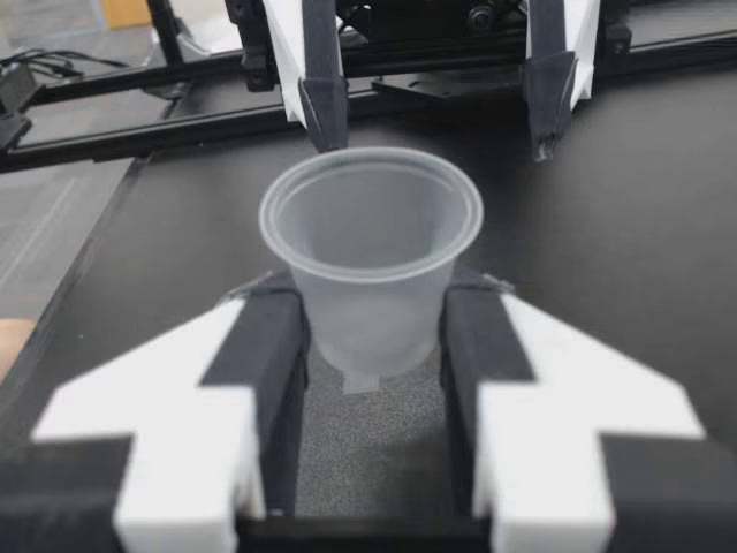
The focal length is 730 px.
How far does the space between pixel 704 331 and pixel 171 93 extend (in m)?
0.62

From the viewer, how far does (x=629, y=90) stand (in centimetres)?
59.4

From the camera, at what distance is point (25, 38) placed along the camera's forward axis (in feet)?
12.93

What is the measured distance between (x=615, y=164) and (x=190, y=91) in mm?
472

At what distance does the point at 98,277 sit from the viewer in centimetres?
50.7

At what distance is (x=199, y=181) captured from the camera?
0.60 meters

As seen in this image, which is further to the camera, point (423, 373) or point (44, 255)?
point (44, 255)

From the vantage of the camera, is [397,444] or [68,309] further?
[68,309]

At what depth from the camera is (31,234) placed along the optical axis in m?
2.22

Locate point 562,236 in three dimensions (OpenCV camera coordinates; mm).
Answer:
(120, -31, 446)

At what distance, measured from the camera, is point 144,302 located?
1.546ft

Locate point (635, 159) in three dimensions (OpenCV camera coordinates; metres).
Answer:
(0.185, -0.088, 0.504)

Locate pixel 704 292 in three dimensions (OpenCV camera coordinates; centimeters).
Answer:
(17.6, 0.2, 38.1)

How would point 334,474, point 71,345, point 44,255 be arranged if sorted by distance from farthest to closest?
point 44,255
point 71,345
point 334,474

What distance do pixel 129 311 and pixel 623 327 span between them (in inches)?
11.65

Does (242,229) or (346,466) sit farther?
(242,229)

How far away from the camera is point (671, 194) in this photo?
461mm

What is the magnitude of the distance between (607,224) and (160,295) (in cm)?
28.4

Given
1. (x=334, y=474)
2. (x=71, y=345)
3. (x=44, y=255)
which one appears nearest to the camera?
(x=334, y=474)

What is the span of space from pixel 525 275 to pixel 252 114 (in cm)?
33.4

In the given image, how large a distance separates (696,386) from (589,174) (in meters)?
0.21

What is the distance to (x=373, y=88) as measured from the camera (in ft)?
2.08

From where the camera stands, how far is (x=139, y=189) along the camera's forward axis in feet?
2.01
